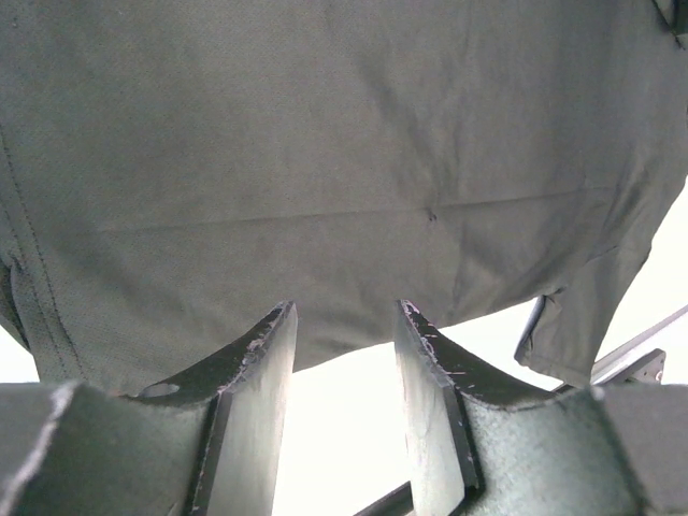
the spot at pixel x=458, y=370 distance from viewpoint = 3.4 inches
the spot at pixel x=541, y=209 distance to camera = 13.8 inches
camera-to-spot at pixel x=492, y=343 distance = 14.3 inches
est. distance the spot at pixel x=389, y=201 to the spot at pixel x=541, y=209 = 6.3 inches
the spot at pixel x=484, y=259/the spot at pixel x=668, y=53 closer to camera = the spot at pixel x=484, y=259
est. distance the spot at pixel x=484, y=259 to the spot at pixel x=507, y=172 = 2.7 inches
